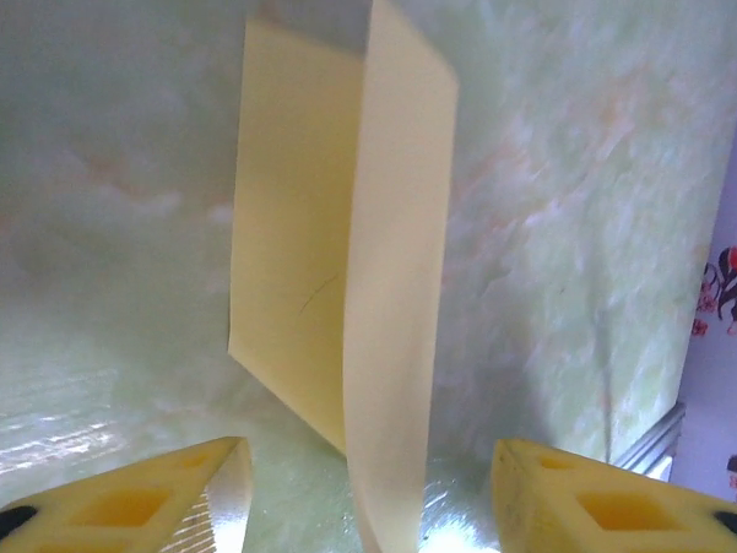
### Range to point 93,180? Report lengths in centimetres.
12.0cm

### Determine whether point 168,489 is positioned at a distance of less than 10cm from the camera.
yep

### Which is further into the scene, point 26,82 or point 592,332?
point 592,332

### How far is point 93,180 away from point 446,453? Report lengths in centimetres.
21.2cm

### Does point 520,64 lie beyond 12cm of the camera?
yep

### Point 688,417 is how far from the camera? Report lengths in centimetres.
61.7cm

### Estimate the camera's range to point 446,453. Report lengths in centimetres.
25.6cm

